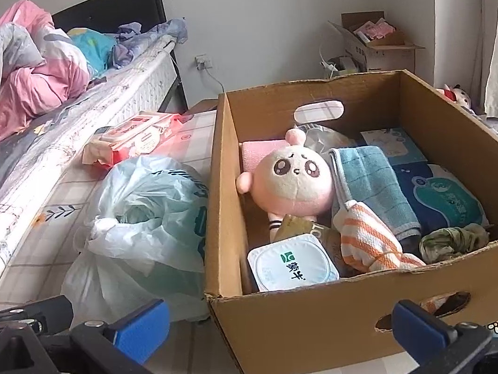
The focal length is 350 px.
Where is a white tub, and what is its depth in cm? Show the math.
Position in the image: (293, 266)
Edges: (252, 275), (328, 255)
Apparent size = √((328 - 252)² + (275 - 255)²) = 79 px
Real size ≈ 6.5 cm
Distance from the camera = focal length × real size / apparent size = 350 × 6.5 / 79 = 28.8 cm
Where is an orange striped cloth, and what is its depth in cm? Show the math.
Position in the image: (373, 235)
Edges: (351, 267), (389, 229)
Apparent size = √((389 - 351)² + (267 - 229)²) = 54 px
Real size ≈ 4.9 cm
Distance from the camera = focal length × real size / apparent size = 350 × 4.9 / 54 = 31.8 cm
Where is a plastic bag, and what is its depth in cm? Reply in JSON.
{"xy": [144, 235], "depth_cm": 28.2}
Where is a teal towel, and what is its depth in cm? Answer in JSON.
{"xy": [373, 184], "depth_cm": 37.3}
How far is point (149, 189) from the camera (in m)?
0.320
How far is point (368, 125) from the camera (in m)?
0.547
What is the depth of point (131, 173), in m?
0.349
